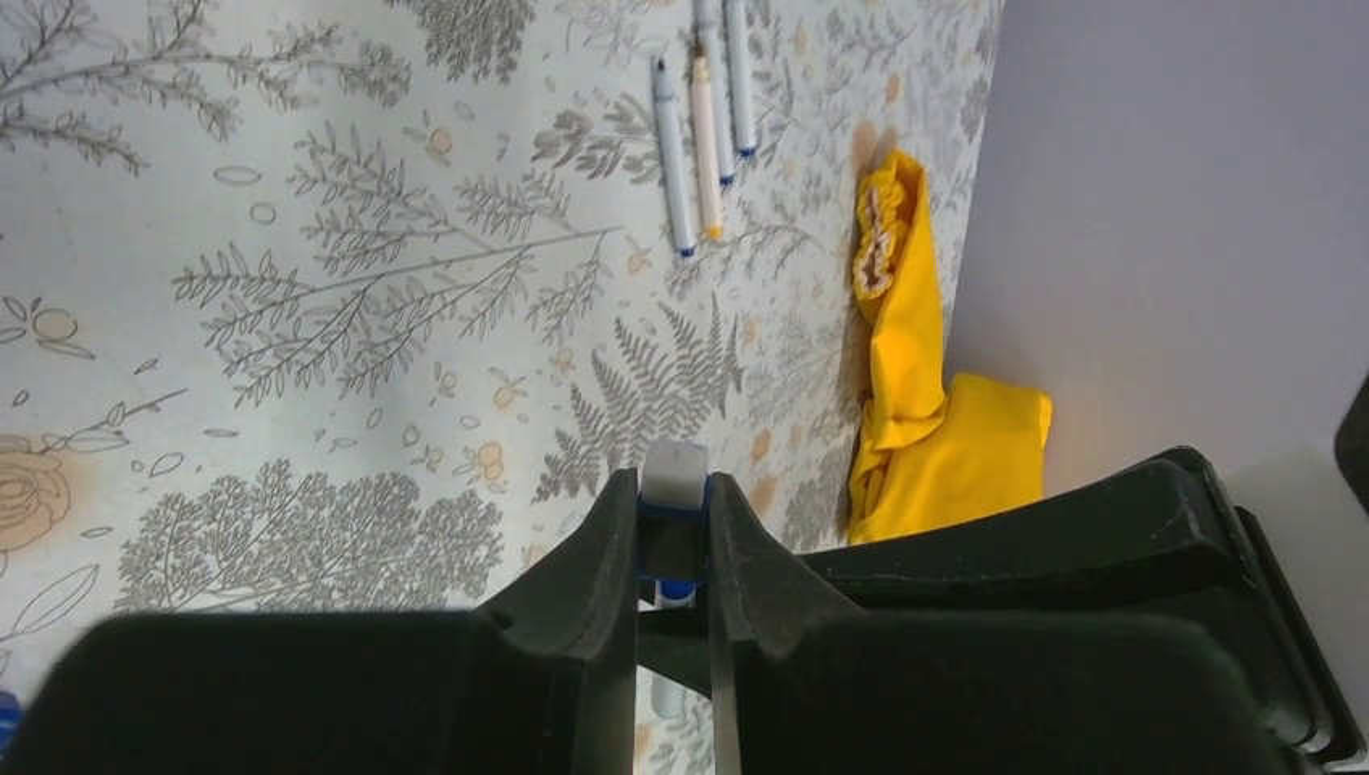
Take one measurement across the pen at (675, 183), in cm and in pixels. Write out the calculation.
Physical span: about 8.8 cm
Edges: (659, 58), (686, 257)
Span in pixels = sqrt((686 - 659)^2 + (257 - 58)^2) = 201 px
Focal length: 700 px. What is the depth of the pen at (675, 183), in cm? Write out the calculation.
Depth = focal length * physical span / span in pixels = 700 * 8.8 / 201 = 30.6 cm
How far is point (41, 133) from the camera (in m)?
0.156
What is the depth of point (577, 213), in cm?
28.5
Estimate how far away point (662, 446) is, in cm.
12.7
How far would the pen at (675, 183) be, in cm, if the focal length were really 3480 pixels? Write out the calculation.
Depth = focal length * physical span / span in pixels = 3480 * 8.8 / 201 = 152.4 cm
